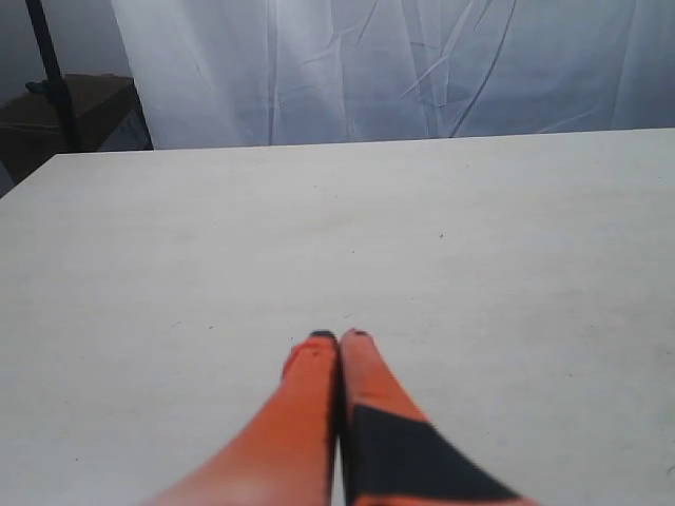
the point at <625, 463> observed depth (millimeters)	286
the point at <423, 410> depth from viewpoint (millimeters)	322
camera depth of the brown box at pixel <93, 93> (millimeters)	926
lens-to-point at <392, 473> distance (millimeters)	66
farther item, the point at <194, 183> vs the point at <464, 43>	point at <464, 43>
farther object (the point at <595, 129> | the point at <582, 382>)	point at <595, 129>
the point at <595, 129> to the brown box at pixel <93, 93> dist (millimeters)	834
